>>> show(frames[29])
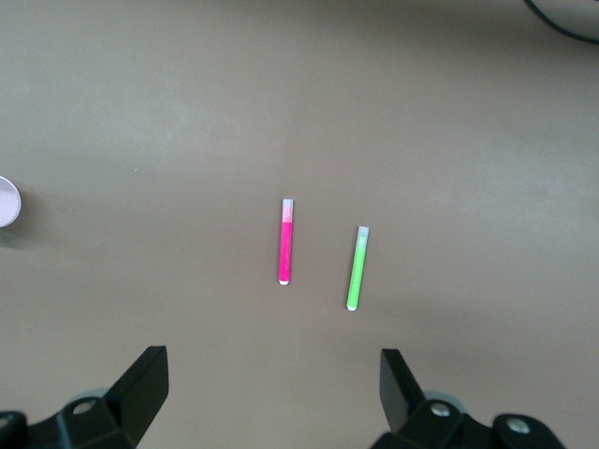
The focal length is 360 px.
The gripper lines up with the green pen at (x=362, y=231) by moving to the right.
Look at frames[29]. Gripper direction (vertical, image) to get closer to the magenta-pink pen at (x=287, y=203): up.
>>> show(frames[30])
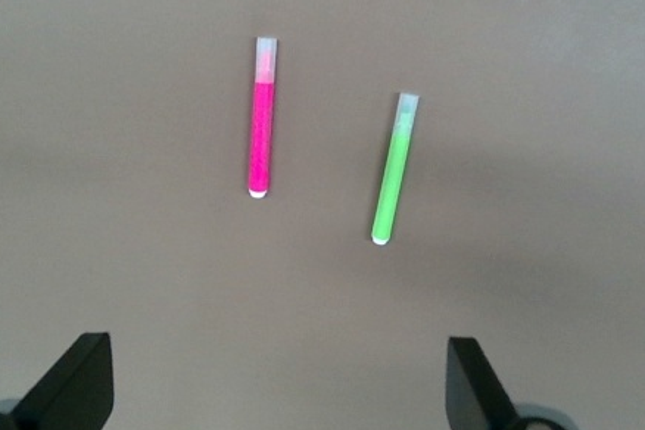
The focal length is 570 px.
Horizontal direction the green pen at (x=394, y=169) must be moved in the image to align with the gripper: left.
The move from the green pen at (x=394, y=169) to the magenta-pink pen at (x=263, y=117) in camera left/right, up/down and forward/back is 109 mm to the left, 44 mm up and 10 mm back.
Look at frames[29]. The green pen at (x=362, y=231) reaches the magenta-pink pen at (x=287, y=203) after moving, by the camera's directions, 115 mm to the left, 43 mm up and 1 mm forward.
